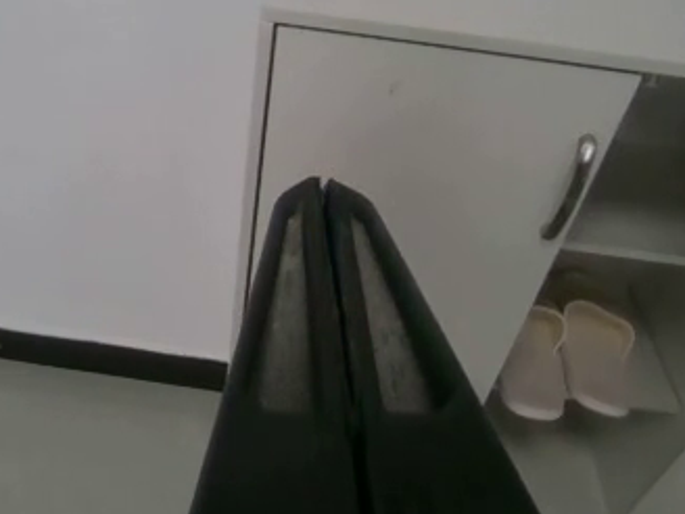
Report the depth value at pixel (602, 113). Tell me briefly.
Estimated at 53.5 cm.
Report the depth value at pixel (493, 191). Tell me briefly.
Estimated at 58.0 cm.
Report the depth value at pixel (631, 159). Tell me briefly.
Estimated at 87.3 cm.
